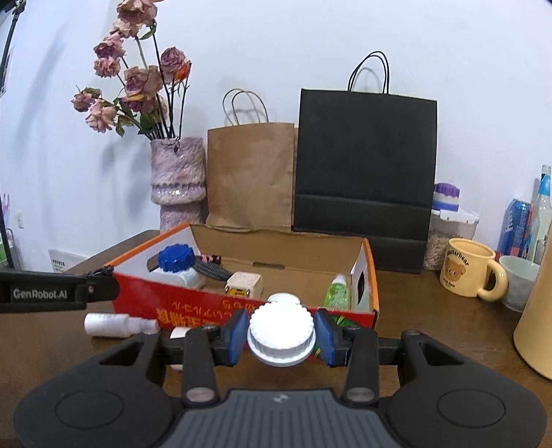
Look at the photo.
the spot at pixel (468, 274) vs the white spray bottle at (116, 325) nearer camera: the white spray bottle at (116, 325)
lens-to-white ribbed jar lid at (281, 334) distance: 12.7 cm
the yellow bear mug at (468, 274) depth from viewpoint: 36.1 cm
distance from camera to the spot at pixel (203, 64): 59.7 cm
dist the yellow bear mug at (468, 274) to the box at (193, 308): 41.5 cm
